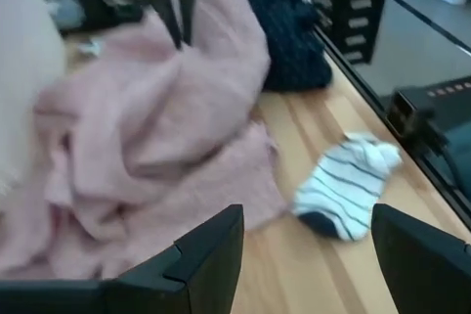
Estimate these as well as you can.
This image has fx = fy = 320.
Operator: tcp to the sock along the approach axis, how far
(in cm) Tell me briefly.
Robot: The approach-axis offset between the TCP and the sock is 18 cm.
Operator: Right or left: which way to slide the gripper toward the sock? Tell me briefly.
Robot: To center on the sock, the arm must translate right.
